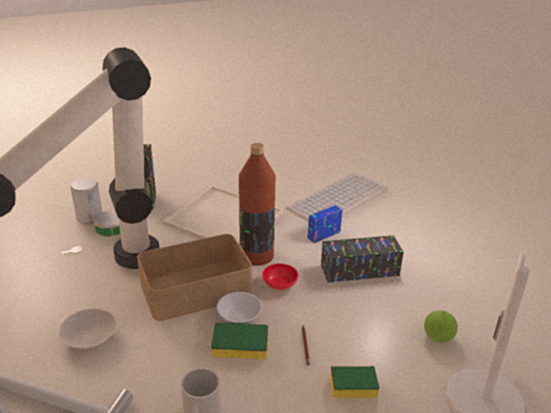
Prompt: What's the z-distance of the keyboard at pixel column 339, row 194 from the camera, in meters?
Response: 1.76 m

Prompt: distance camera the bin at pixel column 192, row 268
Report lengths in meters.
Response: 1.47 m

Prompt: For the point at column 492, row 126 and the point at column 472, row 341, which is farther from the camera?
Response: The point at column 492, row 126

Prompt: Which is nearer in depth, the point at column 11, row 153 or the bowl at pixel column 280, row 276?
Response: The point at column 11, row 153

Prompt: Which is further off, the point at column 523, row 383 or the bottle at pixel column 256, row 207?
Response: The bottle at pixel column 256, row 207

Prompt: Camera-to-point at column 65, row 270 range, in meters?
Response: 1.46 m

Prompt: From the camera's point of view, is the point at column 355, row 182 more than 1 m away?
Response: Yes

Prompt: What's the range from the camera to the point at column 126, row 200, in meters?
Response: 1.37 m

